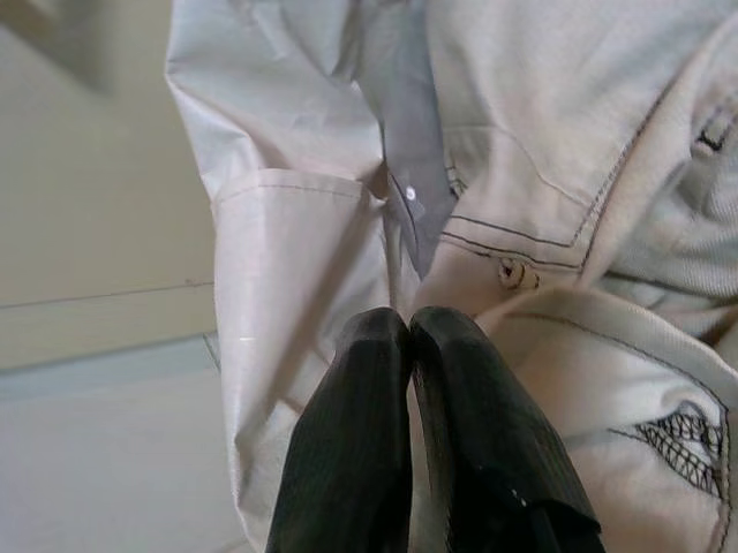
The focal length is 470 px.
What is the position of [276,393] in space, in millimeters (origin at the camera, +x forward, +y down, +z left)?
(176, 44, 36)

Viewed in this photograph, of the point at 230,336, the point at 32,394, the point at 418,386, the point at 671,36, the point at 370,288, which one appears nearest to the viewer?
the point at 418,386

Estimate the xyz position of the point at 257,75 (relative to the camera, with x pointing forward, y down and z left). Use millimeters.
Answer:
(191, -83, 47)

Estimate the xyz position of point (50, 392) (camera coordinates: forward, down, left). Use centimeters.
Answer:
(32.1, 8.0, 22.3)

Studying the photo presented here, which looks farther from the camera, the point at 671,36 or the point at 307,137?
the point at 307,137

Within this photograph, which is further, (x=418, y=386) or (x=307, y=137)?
(x=307, y=137)

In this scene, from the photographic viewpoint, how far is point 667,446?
118 millimetres

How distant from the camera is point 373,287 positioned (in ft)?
0.710

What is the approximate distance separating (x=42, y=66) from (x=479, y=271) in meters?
0.220

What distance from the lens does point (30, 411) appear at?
0.309 metres

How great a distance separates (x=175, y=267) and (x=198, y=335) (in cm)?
7.0

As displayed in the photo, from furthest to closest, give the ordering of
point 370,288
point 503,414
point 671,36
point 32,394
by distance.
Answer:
point 32,394
point 370,288
point 671,36
point 503,414

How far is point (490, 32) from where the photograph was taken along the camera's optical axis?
13.0 centimetres

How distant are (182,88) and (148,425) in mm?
245

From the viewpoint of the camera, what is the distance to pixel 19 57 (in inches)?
8.11

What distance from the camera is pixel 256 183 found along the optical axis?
0.180 meters

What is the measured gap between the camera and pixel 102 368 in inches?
13.50

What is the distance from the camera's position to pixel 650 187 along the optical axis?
122 millimetres

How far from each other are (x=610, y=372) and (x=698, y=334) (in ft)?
0.086

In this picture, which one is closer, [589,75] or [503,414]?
[503,414]

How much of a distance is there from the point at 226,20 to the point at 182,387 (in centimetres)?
26.9

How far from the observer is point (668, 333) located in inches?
4.84

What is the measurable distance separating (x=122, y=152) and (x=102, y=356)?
16.8 centimetres
